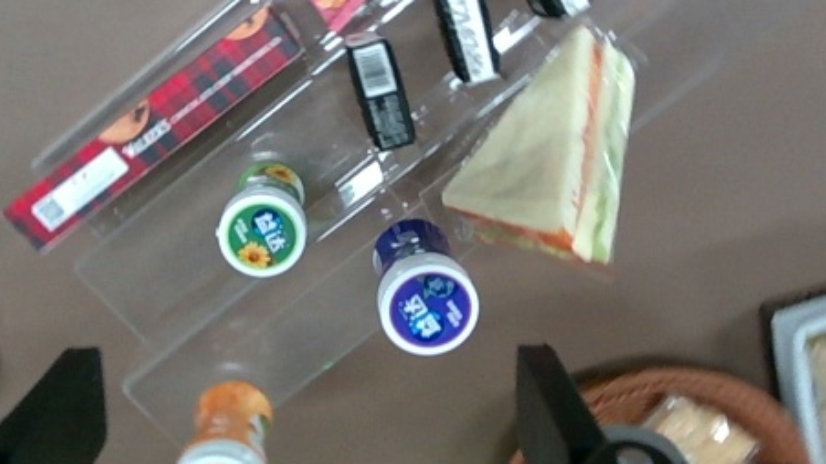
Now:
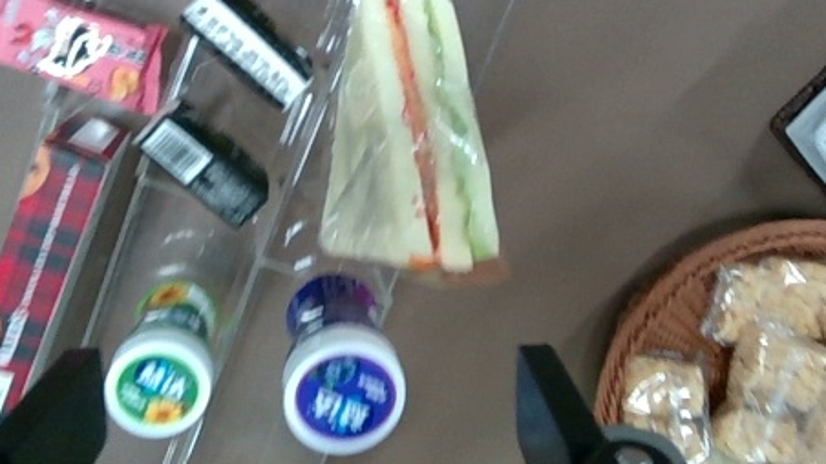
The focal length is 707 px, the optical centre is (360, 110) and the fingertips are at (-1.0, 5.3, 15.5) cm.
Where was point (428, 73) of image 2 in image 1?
[605, 115]
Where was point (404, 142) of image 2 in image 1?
[578, 151]
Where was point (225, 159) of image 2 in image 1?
[401, 96]
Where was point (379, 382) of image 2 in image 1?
[460, 311]
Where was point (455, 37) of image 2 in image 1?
[629, 101]
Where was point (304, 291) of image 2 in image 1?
[406, 224]
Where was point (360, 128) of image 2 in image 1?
[539, 126]
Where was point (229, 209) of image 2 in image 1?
[383, 133]
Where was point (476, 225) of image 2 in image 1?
[602, 234]
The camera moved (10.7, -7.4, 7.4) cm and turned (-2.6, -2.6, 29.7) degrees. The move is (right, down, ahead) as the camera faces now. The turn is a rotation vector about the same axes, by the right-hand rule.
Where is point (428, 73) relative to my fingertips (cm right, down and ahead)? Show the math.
Same point in image 1: (605, 115)
Lens distortion: small
Without the rotation = (605, 115) rotated by (2.6, 2.6, -29.7) degrees = (603, -49)
Parallax in x = 603 - 428 = 175 px
Pixels from centre = 603 - 360 = 243 px
Depth = (focal length * move right - pixels from centre * move ahead) / parallax = (707 * 10.7 - 243 * 7.4) / 175 = (7564.9 - 1798.2) / 175 = 5766.7 / 175 = 33.0 cm
Right of the camera = (x - centre x) * depth / focal length = (428 - 360) * 33.0 / 707 = 3.2 cm
Down from the camera = (y - centre y) * depth / focal length = (73 - 110) * 33.0 / 707 = -1.7 cm
Offset = (right, down, depth) - fingertips = (3.2, -1.7, 33.0) - (-1.0, 5.3, 15.5) = (4.2, -7.0, 17.5) cm
Between the fingers? no
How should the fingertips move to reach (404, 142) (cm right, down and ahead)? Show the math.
Same point in image 1: (578, 151)
Lens distortion: small
Without the rotation = (578, 151) rotated by (2.6, 2.6, -29.7) degrees = (596, -3)
Parallax in x = 596 - 404 = 192 px
Pixels from centre = 596 - 360 = 236 px
Depth = (focal length * move right - pixels from centre * move ahead) / parallax = (707 * 10.7 - 236 * 7.4) / 192 = (7564.9 - 1746.4) / 192 = 5818.5 / 192 = 30.3 cm
Right of the camera = (x - centre x) * depth / focal length = (404 - 360) * 30.3 / 707 = 1.9 cm
Down from the camera = (y - centre y) * depth / focal length = (142 - 110) * 30.3 / 707 = 1.4 cm
Offset = (right, down, depth) - fingertips = (1.9, 1.4, 30.3) - (-1.0, 5.3, 15.5) = (2.9, -3.9, 14.8) cm
Between the fingers? no
